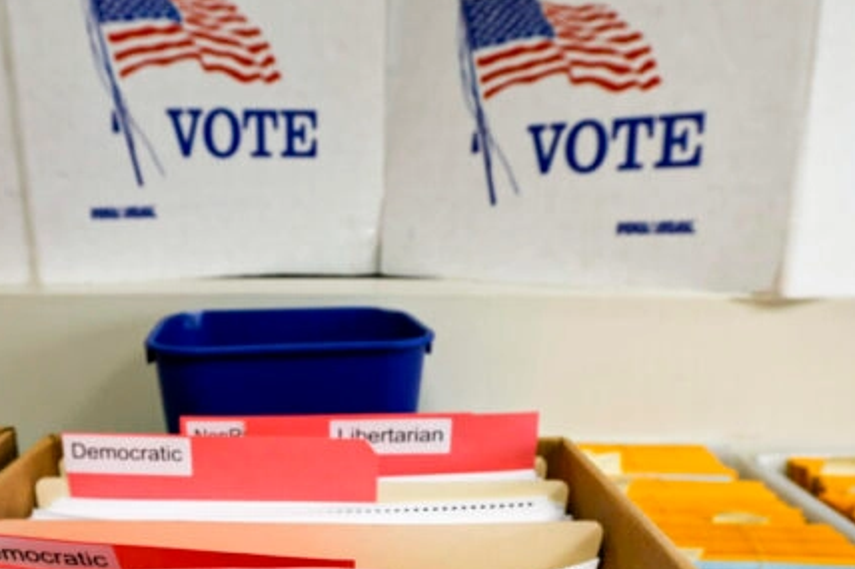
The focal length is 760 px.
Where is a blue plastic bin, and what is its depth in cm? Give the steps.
Position in the image: (288, 362)
Opposite edges: (146, 360), (430, 350)
Apparent size = √((430 - 146)² + (360 - 350)²) = 284 px
Actual size ≈ 18.0 cm
Distance from the camera = focal length × actual size / apparent size = 760 × 18.0 / 284 = 48.2 cm
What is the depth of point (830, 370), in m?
0.61
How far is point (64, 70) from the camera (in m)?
0.57
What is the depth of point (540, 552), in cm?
36.3
